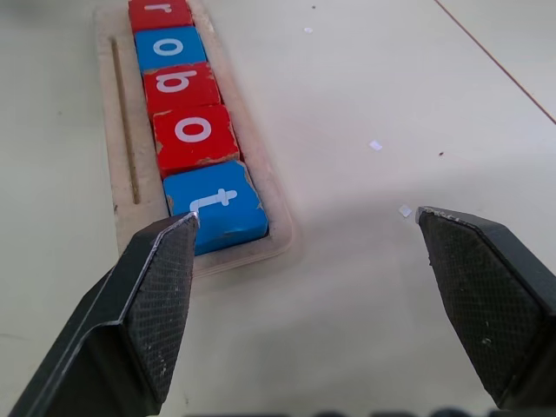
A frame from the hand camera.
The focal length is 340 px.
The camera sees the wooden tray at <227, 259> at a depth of 11.8 cm.
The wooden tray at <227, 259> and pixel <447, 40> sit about 18.0 cm from each other.
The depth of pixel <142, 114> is 15.0 cm.
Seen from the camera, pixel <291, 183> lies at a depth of 14.0 cm.
